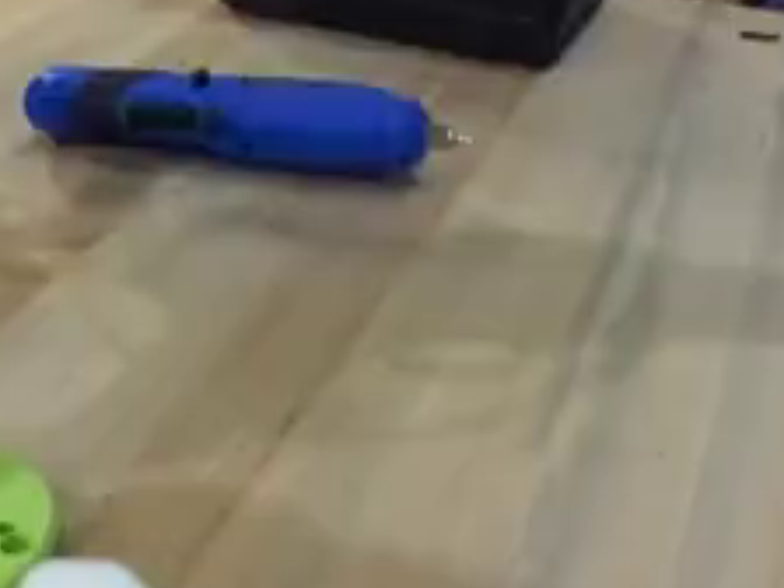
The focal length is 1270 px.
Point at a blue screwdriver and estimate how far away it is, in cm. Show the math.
Location: (274, 124)
Edge pixels: (25, 105), (464, 138)
Size in pixels = √((464 - 25)² + (138 - 105)²) = 440 px
Real size ≈ 23.3 cm
Depth = focal length · real size / size in pixels = 1270 · 23.3 / 440 = 67.3 cm
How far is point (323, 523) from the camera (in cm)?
43.3
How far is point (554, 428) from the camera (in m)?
0.485
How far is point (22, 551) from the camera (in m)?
0.391
